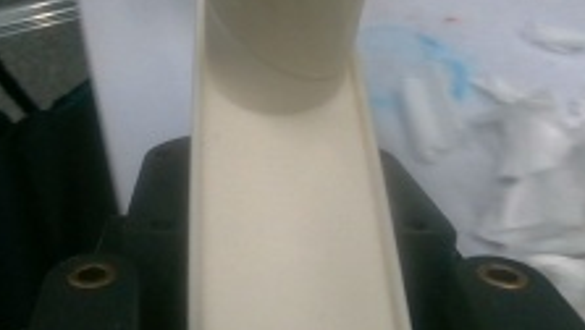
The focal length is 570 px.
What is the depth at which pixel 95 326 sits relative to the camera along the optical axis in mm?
61

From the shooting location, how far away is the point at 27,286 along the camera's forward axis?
0.209 metres

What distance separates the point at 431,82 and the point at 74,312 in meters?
0.171

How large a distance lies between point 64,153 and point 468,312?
0.230 meters

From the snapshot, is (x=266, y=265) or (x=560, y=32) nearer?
(x=266, y=265)

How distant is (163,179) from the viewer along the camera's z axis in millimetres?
93

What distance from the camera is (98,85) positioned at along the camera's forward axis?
20.7 cm

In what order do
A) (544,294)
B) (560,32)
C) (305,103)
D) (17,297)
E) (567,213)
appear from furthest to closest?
(560,32), (17,297), (567,213), (305,103), (544,294)

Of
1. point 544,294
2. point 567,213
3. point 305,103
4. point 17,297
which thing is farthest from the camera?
point 17,297

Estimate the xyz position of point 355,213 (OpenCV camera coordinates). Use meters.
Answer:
(0.009, 0.007, 0.085)

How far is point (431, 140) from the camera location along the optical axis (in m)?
0.195

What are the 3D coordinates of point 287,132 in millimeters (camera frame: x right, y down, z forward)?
(-1, -5, 93)

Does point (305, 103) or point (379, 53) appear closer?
point (305, 103)

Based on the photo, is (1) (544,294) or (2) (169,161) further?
(2) (169,161)

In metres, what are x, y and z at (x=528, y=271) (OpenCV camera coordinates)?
(0.030, 0.014, 0.077)

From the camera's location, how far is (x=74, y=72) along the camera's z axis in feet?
3.695

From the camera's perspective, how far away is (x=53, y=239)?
23.0cm

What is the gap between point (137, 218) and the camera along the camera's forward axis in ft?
0.271

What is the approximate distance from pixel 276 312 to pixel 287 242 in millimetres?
11

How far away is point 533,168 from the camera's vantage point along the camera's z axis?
0.189 meters

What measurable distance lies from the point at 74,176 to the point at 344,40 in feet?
0.623
